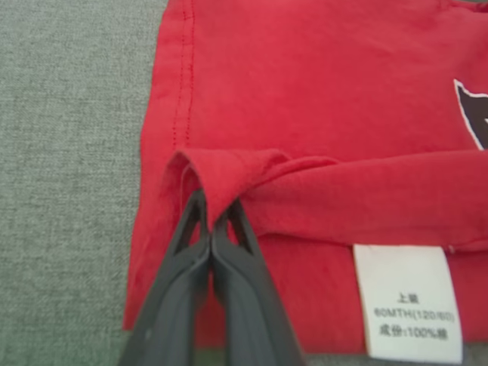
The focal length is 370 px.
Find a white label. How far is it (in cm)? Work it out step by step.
Position in the image: (412, 324)
Edge pixels: (400, 246), (417, 362)
Size in the image = √((417 - 400)² + (362 - 246)²) = 117 px
True size ≈ 3.1 cm
Depth = focal length × true size / size in the image = 370 × 3.1 / 117 = 9.8 cm
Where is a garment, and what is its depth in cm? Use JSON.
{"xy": [403, 117], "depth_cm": 14.9}
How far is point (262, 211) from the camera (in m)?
0.108
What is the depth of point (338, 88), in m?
0.152
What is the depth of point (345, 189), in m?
0.111
